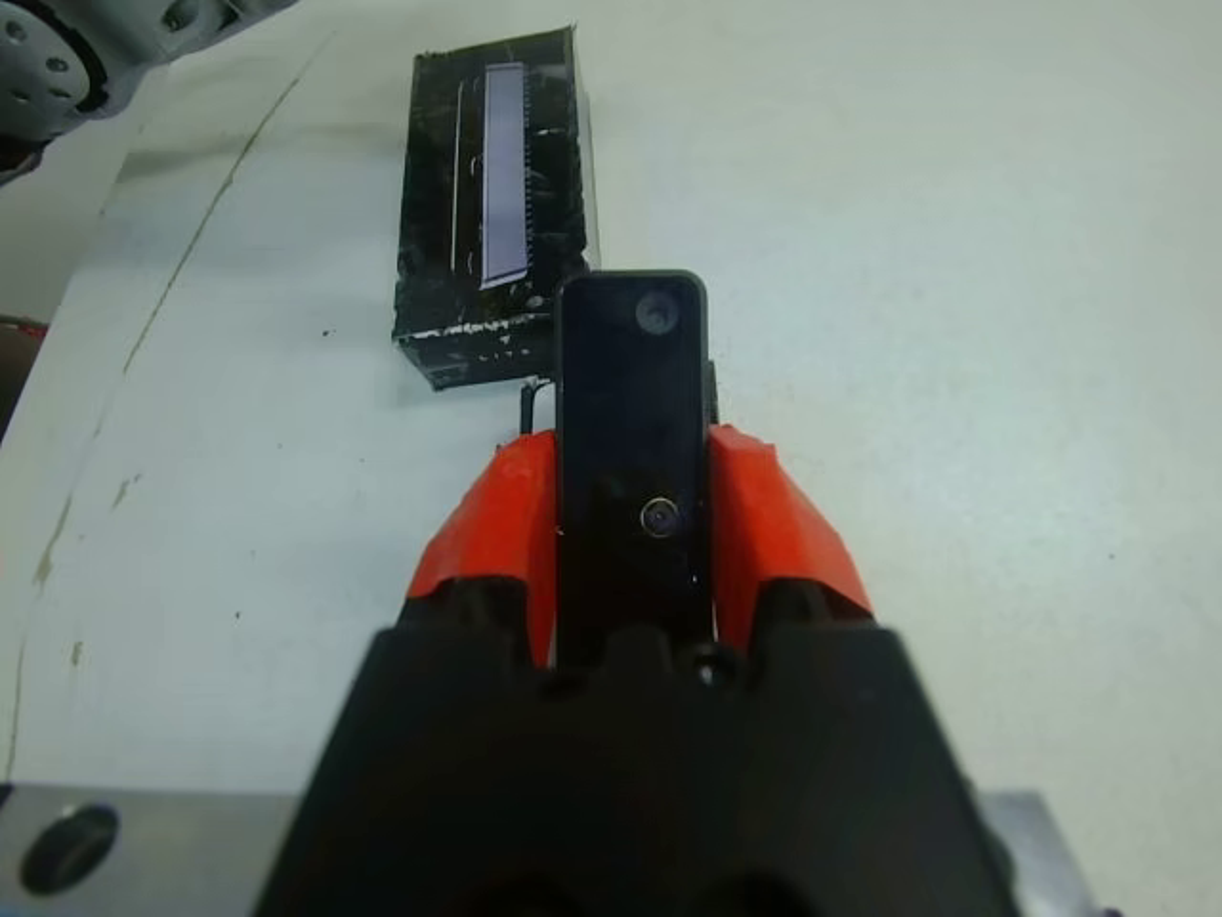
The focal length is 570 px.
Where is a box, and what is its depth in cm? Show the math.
Location: (499, 176)
Edges: (403, 209), (592, 209)
Span in the image = 592 - 403 = 189 px
Actual span ~ 5.3 cm
Distance from the camera = focal length * actual span / span in the image = 570 * 5.3 / 189 = 16.0 cm
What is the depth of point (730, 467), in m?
0.10
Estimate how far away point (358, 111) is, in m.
0.22
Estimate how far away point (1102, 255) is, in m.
0.15
